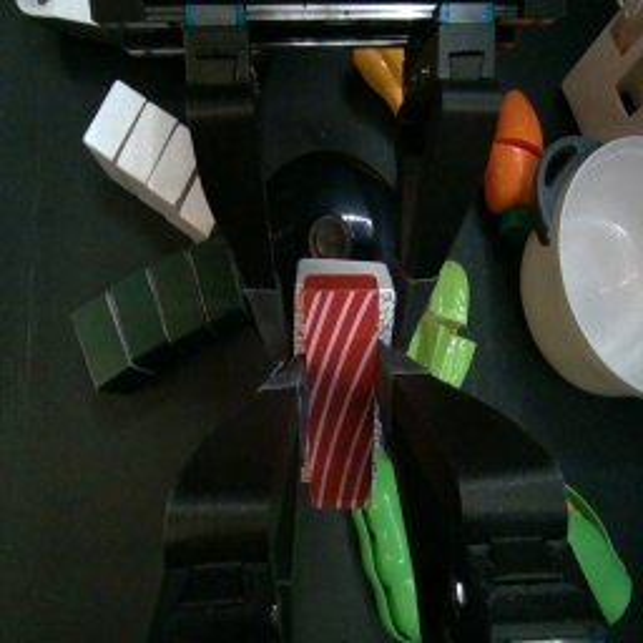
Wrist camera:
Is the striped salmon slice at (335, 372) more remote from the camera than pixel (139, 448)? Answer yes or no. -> No.
